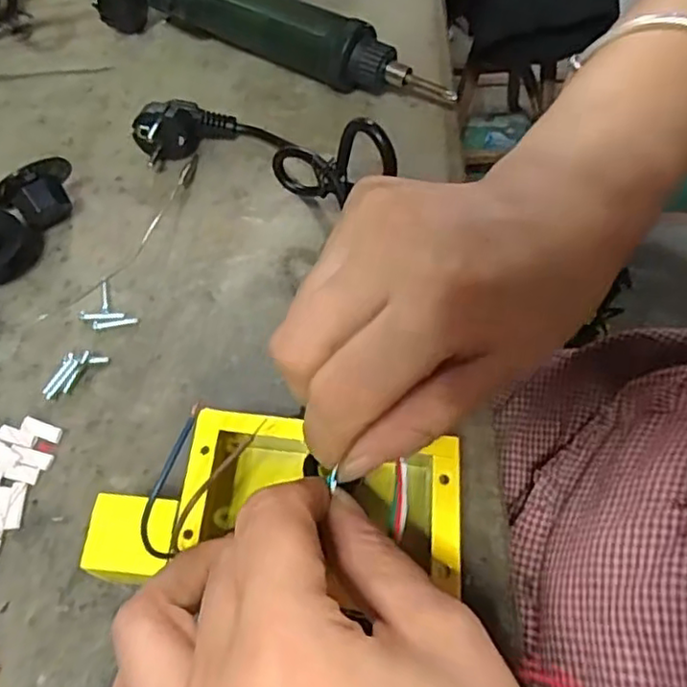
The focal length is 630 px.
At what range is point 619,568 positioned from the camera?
13.43 inches

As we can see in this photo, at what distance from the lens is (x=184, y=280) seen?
33.2 centimetres

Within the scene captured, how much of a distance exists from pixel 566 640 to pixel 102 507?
254 millimetres

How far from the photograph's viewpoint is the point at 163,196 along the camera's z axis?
36.7cm

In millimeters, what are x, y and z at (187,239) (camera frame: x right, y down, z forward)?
(-88, -59, 346)

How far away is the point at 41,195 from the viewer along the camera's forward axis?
33.3cm

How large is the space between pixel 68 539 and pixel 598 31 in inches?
44.90

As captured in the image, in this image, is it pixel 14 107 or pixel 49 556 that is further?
pixel 14 107

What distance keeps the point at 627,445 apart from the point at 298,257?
0.739ft

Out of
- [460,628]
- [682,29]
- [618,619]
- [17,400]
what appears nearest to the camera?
[460,628]

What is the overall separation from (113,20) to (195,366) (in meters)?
0.306

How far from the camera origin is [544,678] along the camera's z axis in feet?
1.166

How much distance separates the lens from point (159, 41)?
45.7cm

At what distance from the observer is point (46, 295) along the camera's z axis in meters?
0.328

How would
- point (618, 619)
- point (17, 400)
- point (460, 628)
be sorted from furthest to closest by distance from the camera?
1. point (618, 619)
2. point (17, 400)
3. point (460, 628)

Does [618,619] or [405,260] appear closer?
[405,260]

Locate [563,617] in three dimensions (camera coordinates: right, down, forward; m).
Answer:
(0.114, 0.143, 0.355)

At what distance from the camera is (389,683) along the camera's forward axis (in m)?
0.132

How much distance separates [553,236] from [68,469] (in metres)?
0.222

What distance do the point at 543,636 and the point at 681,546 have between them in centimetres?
8.9

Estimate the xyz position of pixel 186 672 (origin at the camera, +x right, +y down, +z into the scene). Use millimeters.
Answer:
(-39, 79, 156)

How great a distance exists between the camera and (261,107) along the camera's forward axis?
1.348 feet

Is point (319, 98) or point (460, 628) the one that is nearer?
point (460, 628)
